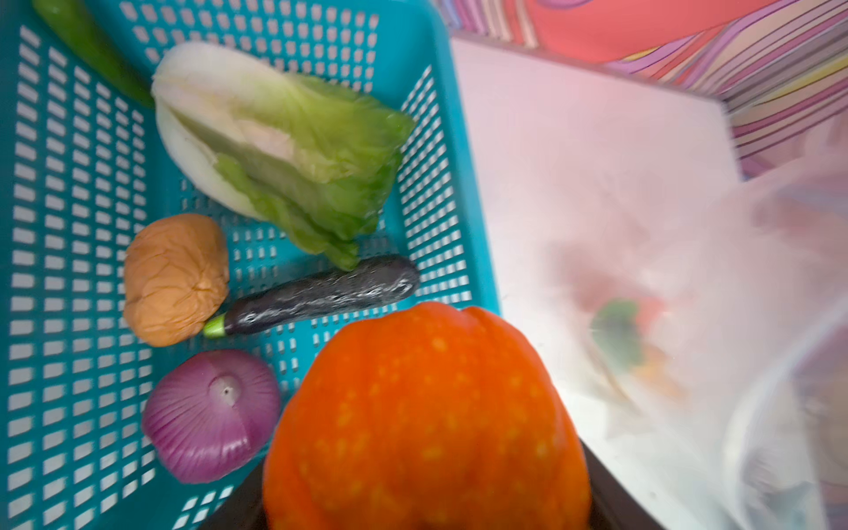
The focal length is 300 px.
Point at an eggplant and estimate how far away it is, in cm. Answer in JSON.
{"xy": [321, 298], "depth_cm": 23.2}
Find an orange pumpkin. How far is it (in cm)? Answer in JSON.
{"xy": [426, 422], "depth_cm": 5.6}
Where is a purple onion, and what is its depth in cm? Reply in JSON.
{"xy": [211, 415], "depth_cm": 17.7}
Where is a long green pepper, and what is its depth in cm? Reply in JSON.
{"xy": [87, 45], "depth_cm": 18.2}
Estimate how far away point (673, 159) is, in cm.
45.6
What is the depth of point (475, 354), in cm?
6.5
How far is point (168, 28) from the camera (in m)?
0.206
